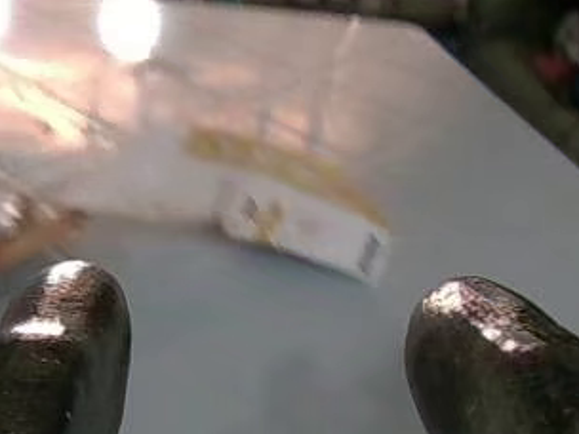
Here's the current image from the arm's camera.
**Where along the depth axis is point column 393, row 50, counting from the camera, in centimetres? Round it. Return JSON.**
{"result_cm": 76}

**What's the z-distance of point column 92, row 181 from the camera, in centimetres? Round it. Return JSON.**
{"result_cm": 38}

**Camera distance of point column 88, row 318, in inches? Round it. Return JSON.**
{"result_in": 3}

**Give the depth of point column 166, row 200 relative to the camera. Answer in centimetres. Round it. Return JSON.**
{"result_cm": 33}

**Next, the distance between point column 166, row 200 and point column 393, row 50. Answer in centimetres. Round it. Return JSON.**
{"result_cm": 48}

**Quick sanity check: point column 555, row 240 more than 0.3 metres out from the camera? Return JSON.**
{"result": true}

